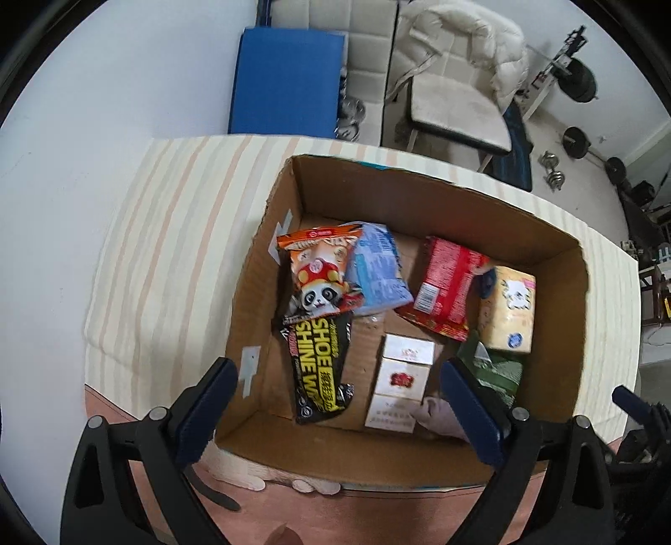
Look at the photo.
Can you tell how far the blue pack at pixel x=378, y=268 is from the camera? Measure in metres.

About 0.251 metres

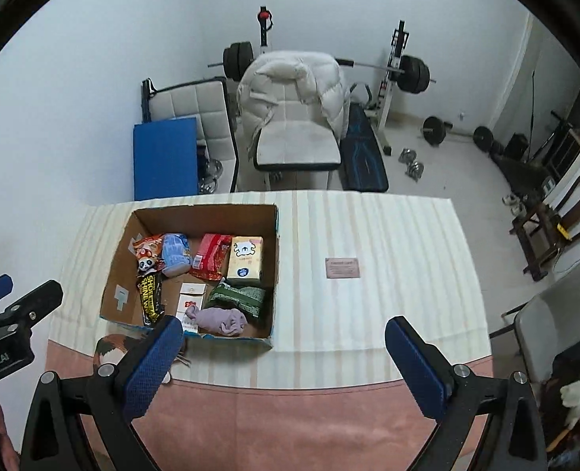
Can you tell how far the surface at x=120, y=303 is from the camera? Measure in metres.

About 0.414 metres

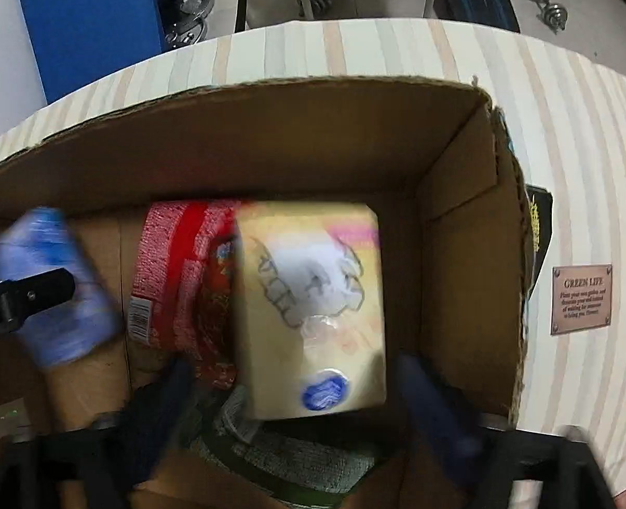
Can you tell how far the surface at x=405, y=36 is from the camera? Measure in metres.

About 0.193 metres

